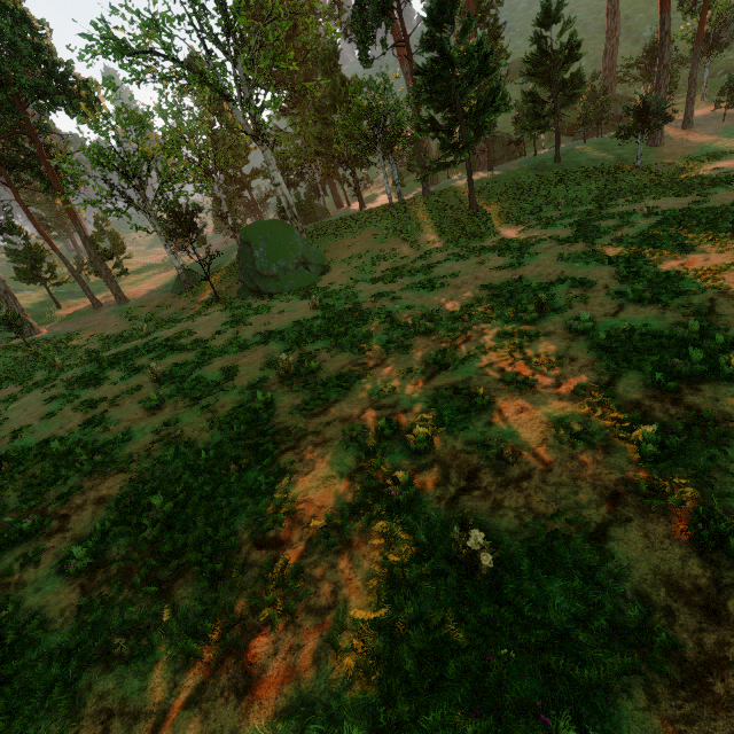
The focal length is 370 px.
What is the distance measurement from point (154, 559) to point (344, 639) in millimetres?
4071

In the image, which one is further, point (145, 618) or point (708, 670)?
point (145, 618)

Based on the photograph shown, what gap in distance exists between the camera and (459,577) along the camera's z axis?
16.5 feet

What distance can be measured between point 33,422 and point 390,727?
16.7m

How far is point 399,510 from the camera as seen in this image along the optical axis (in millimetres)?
6359

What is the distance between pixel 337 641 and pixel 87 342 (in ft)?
106

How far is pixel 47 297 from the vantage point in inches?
1703

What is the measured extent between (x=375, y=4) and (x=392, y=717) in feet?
117

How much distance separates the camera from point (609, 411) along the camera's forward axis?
7.19 metres

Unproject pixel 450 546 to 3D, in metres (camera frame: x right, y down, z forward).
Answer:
(1.24, 2.67, 5.46)

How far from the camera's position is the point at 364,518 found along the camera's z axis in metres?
6.42

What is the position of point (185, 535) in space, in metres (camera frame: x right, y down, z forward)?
(-3.49, 3.22, 7.04)

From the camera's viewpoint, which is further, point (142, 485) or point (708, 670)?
point (142, 485)

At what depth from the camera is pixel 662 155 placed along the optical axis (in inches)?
1164

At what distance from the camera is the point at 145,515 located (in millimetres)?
7441

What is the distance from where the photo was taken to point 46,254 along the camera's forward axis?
36406mm

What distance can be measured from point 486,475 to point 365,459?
8.22 feet

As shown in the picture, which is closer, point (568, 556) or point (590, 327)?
point (568, 556)

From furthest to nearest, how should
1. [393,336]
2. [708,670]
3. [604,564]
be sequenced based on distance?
[393,336]
[604,564]
[708,670]

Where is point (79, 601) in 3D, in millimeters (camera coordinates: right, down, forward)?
(-4883, 3987, 6238)

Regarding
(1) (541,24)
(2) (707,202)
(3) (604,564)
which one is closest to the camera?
(3) (604,564)

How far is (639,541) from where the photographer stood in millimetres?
4836

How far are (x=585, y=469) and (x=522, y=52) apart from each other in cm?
8739
